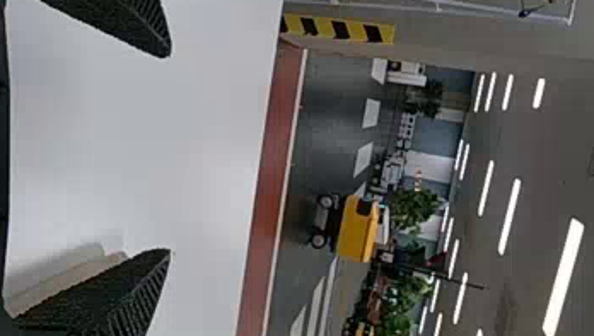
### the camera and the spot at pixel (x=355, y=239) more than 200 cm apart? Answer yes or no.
Yes.

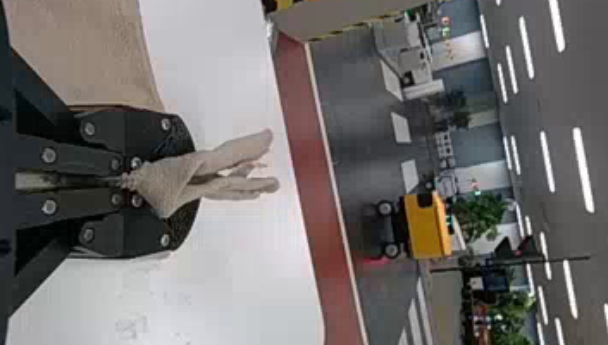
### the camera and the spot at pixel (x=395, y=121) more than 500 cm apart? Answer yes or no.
Yes.

